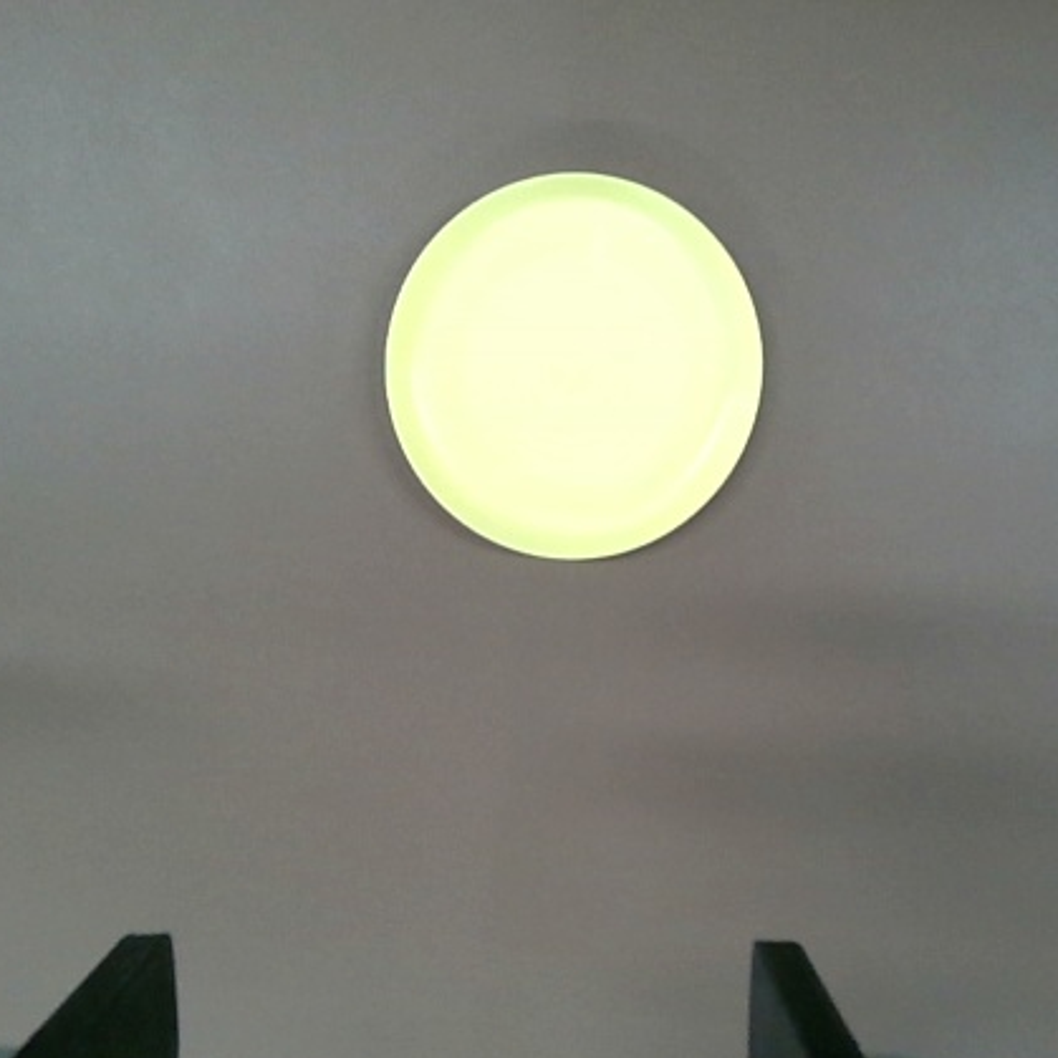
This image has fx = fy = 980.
| breadth of the yellow plate (centimetres) | 18.7 |
